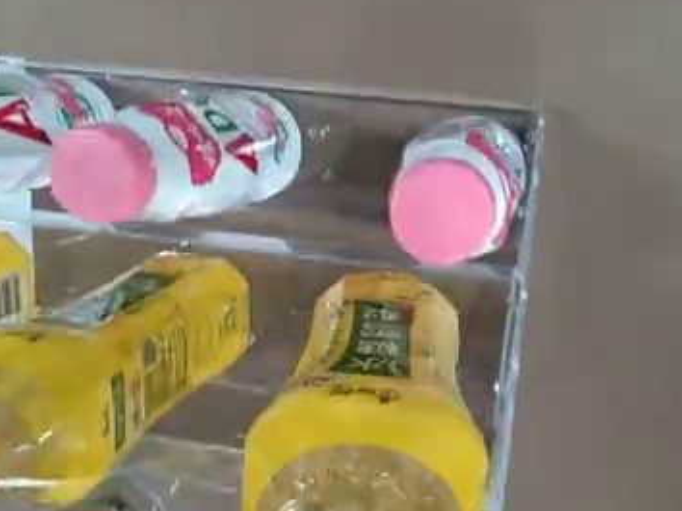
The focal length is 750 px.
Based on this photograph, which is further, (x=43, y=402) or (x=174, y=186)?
(x=174, y=186)

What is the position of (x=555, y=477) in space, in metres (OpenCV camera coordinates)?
(0.148, 0.153, 0.495)

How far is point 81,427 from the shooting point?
0.258 meters

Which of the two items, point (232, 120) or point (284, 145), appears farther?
point (284, 145)

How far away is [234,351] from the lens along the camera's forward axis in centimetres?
40.3

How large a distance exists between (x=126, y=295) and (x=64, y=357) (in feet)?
0.247

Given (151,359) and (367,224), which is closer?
(151,359)

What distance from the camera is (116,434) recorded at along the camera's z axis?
27.8cm

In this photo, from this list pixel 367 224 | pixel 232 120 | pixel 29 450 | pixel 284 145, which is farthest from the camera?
pixel 367 224

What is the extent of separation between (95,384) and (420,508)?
0.492 ft

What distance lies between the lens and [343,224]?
0.491 meters

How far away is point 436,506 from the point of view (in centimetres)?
16.0

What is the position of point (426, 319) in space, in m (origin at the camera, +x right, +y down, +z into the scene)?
(0.032, 0.024, 0.273)

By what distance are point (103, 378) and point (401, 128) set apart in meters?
0.266

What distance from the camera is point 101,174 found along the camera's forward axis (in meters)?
0.308

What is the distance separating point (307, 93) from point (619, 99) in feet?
0.626

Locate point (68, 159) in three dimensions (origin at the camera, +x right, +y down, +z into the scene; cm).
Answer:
(-10.8, -3.8, 30.8)

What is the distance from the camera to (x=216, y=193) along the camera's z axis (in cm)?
37.0

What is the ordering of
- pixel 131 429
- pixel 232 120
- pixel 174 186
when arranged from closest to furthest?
pixel 131 429, pixel 174 186, pixel 232 120

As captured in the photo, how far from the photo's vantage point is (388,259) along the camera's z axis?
0.485 meters

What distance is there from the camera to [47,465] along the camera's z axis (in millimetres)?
251

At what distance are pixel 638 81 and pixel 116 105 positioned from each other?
0.329m

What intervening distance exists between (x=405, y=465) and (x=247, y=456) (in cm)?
4.0
